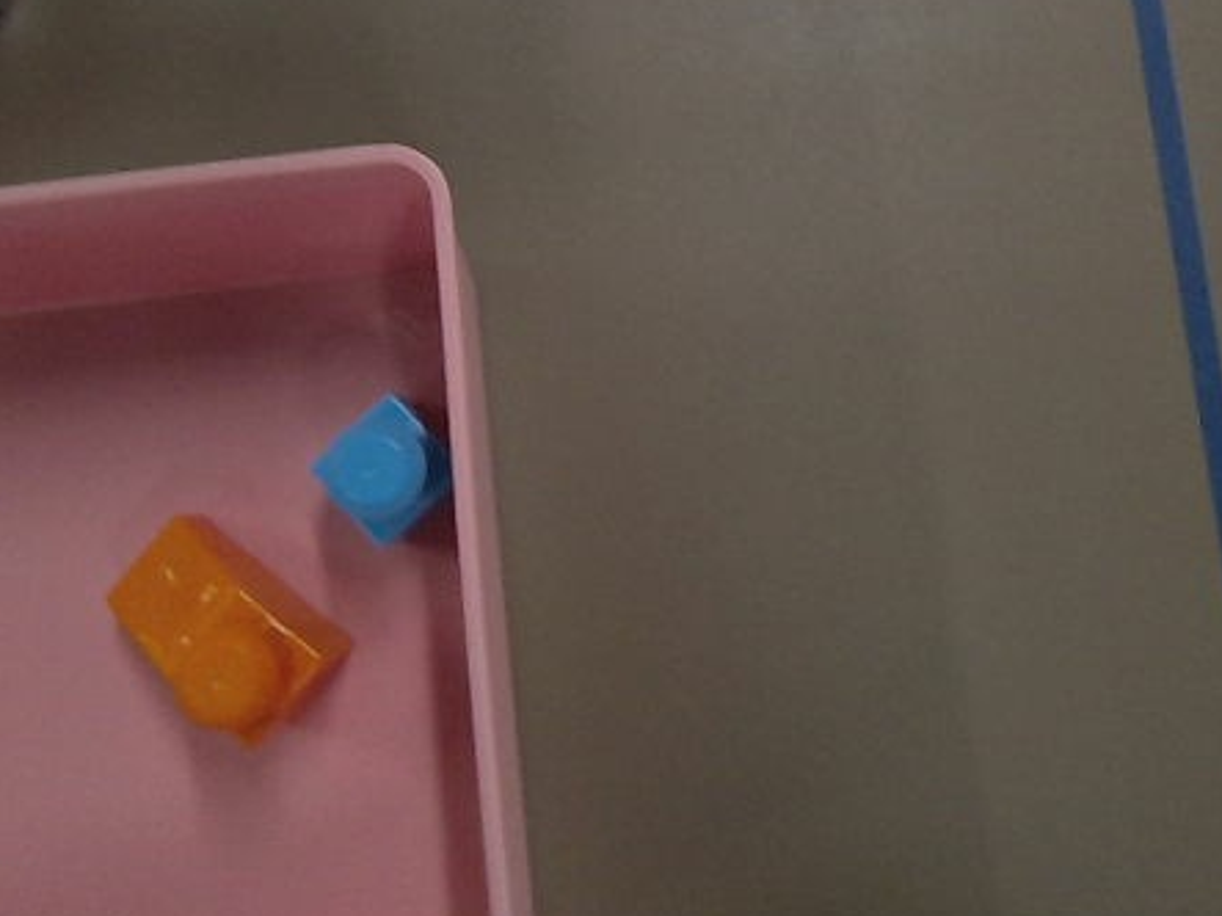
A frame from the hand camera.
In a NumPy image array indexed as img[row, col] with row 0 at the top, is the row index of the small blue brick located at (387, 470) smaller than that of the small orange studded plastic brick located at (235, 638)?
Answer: Yes
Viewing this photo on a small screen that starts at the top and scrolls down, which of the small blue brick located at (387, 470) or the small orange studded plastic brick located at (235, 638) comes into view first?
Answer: The small blue brick
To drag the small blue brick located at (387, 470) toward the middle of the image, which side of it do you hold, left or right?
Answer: Right
